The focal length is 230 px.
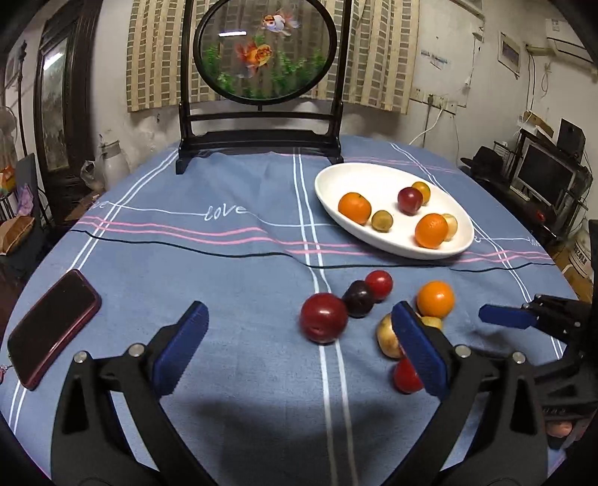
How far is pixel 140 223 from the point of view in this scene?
0.265 m

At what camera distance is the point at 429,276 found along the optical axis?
0.753ft

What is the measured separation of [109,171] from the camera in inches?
26.13

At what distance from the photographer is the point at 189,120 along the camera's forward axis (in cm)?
42.3

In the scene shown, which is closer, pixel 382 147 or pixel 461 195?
pixel 461 195

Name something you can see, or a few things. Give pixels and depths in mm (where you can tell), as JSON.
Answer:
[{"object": "black stand", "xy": [260, 142], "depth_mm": 482}, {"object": "black cable", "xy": [187, 249]}, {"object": "large red plum", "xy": [323, 318], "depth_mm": 158}, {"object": "dark plum", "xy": [358, 298], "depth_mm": 183}, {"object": "white oval plate", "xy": [329, 194]}, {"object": "red-cased phone", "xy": [52, 325]}]

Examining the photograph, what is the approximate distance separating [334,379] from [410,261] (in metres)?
0.165

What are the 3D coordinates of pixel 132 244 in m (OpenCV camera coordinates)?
(-0.208, 0.009, 0.233)

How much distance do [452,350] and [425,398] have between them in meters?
0.112

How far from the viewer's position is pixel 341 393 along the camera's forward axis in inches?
5.38

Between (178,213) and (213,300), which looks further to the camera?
(178,213)

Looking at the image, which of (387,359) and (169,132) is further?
(169,132)

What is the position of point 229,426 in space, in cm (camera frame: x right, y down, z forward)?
(-4.6, 12.5, 10.8)

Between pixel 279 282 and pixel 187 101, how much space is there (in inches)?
17.51

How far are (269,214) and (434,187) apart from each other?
308 millimetres

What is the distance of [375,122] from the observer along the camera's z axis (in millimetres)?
1060

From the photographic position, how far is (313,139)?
49.2cm

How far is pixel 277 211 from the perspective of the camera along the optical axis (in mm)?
318
